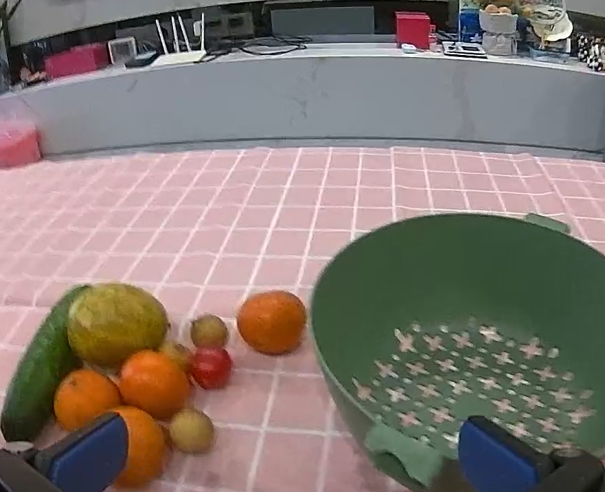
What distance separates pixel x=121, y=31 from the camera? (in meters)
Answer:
1.958 m
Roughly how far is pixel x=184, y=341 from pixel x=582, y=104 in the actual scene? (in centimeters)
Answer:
174.4 cm
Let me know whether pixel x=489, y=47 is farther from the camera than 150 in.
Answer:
no
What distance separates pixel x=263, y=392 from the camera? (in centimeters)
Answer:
31.9 cm
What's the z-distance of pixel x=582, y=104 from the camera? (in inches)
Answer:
62.9 in
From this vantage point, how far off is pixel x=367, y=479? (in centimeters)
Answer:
26.1 cm
